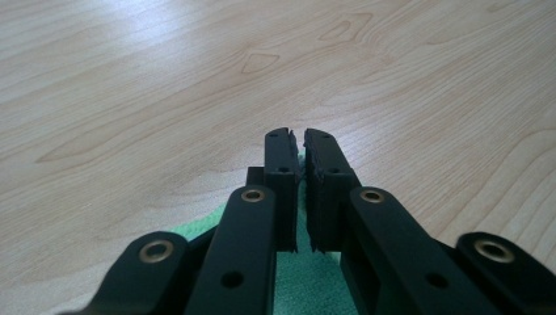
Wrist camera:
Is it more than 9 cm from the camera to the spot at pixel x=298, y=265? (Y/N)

Y.

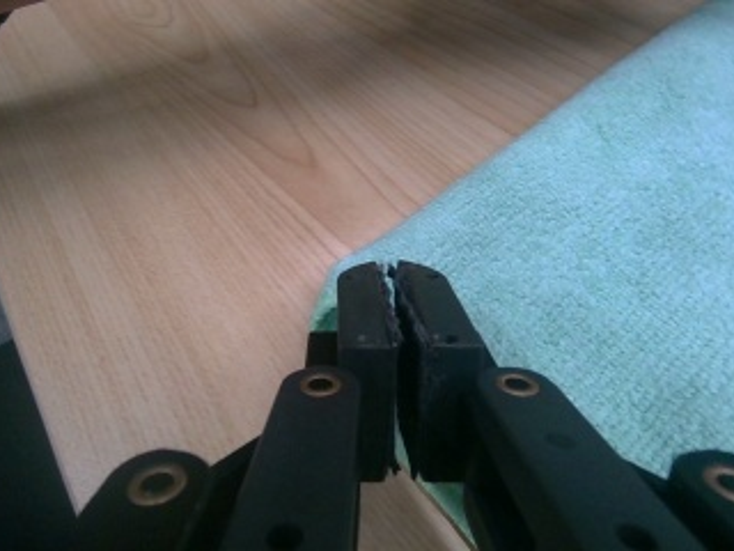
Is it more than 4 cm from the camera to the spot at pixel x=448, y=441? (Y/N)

Y.

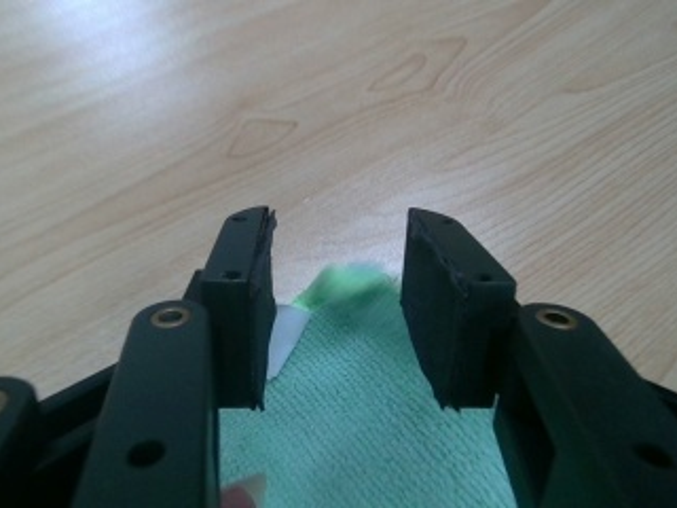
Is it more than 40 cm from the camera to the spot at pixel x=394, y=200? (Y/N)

N.

